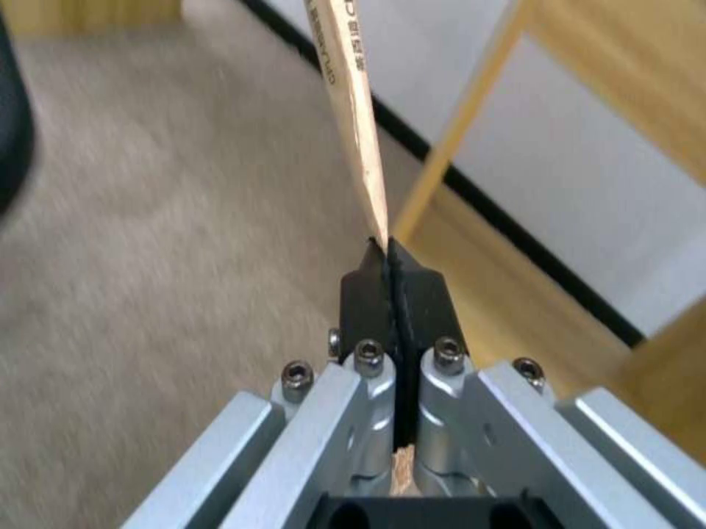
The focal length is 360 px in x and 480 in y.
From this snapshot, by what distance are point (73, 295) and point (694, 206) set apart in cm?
130.0

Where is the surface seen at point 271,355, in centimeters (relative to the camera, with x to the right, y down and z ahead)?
(-11.7, 9.8, 51.2)

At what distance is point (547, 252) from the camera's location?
3.509ft

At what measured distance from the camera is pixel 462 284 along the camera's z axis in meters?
0.64

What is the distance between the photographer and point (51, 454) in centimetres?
34.7

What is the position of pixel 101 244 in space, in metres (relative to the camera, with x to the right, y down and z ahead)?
(-0.344, -0.021, 0.487)

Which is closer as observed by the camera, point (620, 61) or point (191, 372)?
point (620, 61)

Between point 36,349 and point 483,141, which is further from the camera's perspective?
point 483,141

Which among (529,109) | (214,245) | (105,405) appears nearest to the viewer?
(105,405)

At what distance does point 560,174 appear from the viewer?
38.50 inches

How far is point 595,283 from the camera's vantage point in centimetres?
104.9

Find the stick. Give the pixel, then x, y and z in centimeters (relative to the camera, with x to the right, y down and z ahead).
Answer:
(354, 111), at (0.1, -4.3, 13.1)

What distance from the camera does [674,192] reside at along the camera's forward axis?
0.89 meters

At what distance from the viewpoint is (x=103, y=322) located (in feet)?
1.43

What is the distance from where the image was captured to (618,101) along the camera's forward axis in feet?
1.08

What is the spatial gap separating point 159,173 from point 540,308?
74.9 cm

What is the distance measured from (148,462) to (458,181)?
0.95 metres

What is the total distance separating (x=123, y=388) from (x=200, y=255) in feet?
0.62
